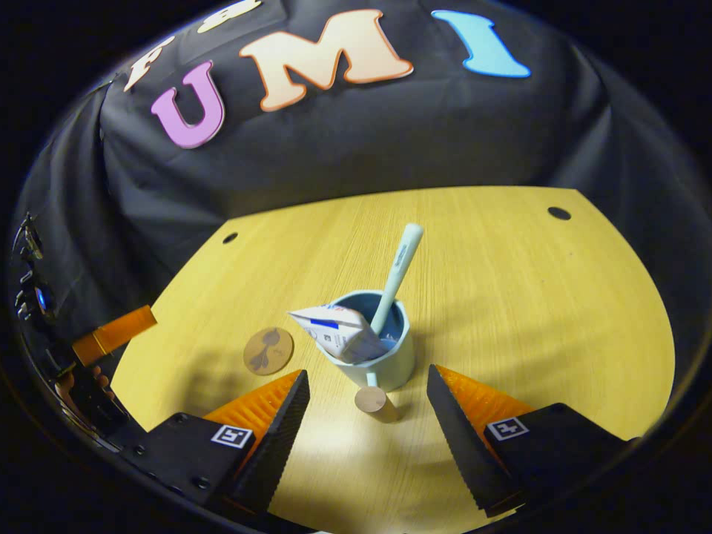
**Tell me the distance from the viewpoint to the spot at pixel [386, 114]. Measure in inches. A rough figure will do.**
Looks like 17 in.

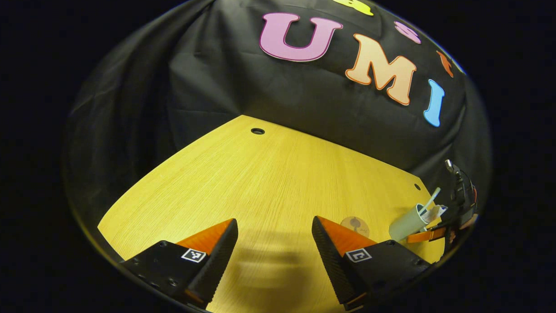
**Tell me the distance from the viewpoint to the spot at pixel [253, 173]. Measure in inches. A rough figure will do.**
Looks like 13 in.

